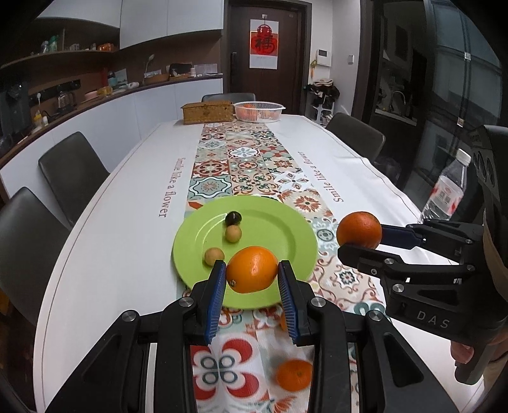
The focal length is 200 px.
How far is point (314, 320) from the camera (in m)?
0.067
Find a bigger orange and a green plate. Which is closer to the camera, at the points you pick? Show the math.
Bigger orange: at (251, 270), depth ≈ 10.9 cm
Green plate: at (270, 224), depth ≈ 33.9 cm
Compare the depths: 10.9 < 33.9
Closer: bigger orange
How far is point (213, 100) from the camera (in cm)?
106.1
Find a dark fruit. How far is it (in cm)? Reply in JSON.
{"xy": [233, 218], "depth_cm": 32.4}
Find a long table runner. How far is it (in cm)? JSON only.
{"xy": [240, 158], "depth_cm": 55.7}
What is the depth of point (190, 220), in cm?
32.1
